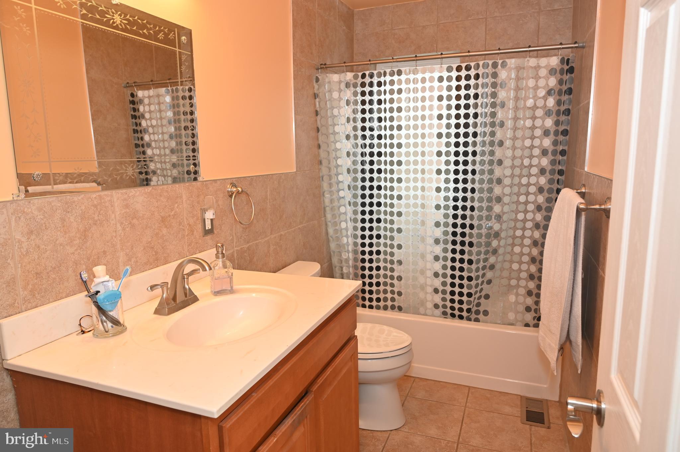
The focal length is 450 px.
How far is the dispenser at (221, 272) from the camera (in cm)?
162.8
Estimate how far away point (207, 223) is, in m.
1.848
